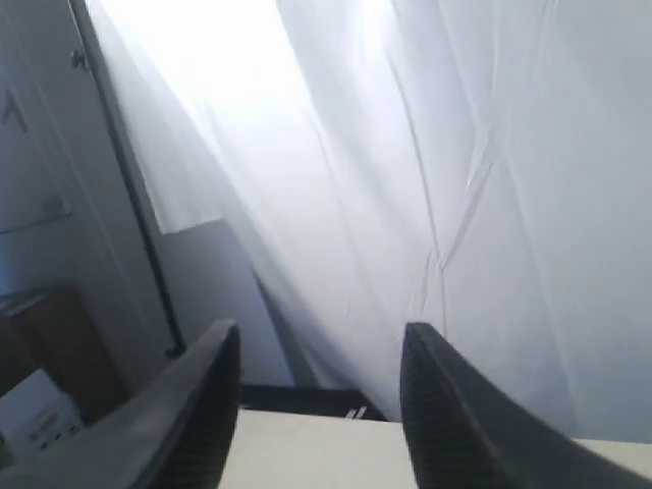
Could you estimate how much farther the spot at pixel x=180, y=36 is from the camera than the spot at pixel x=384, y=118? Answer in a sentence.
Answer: The depth of the spot at pixel x=180, y=36 exceeds that of the spot at pixel x=384, y=118 by 191 millimeters.
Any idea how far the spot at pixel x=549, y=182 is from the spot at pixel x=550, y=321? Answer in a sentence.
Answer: The segment joining the spot at pixel x=549, y=182 and the spot at pixel x=550, y=321 has a length of 206 millimeters.
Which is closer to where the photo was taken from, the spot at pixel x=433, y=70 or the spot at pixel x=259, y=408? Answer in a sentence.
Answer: Out of the spot at pixel x=433, y=70 and the spot at pixel x=259, y=408, closest to the camera is the spot at pixel x=433, y=70.
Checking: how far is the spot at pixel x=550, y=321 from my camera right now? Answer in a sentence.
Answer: The spot at pixel x=550, y=321 has a depth from the camera of 721 millimeters.
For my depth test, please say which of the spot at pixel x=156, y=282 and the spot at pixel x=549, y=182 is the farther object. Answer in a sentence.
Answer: Between the spot at pixel x=156, y=282 and the spot at pixel x=549, y=182, the more distant from the lens is the spot at pixel x=156, y=282.
